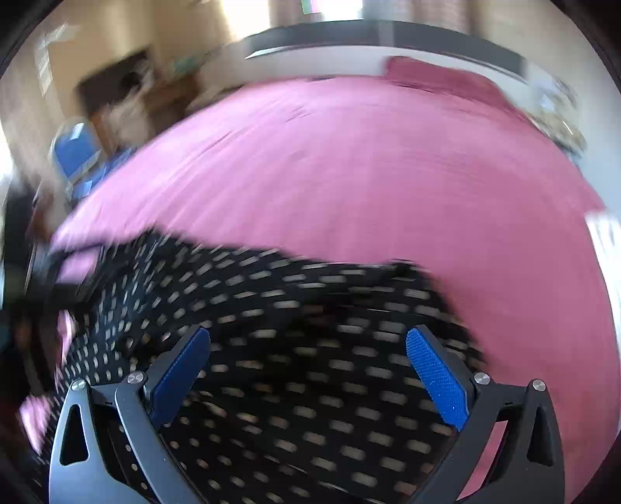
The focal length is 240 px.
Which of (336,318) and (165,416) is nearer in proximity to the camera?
(165,416)

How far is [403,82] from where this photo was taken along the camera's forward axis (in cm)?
81.6

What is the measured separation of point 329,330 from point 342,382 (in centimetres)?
4.1

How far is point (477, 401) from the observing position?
0.160 feet

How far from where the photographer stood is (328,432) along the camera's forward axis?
0.409ft

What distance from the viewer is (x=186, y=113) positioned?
4.978 feet

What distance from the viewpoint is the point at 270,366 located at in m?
0.162

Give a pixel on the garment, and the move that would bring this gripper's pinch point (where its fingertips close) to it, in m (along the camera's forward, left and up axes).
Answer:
(290, 348), offset (0.039, 0.012, -0.032)

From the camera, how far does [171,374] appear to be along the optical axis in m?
0.068

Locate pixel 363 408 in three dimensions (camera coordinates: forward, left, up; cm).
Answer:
(13.1, -3.9, -10.1)

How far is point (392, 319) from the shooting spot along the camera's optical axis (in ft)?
0.547

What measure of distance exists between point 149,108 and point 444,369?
2.266m

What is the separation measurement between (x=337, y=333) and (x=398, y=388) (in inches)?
2.44

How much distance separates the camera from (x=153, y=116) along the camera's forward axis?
1.433 m

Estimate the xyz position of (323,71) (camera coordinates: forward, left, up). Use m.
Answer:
(1.127, -0.111, 1.138)

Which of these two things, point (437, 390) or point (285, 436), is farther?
point (285, 436)

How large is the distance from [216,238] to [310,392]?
222mm

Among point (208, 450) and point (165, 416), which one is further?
point (208, 450)
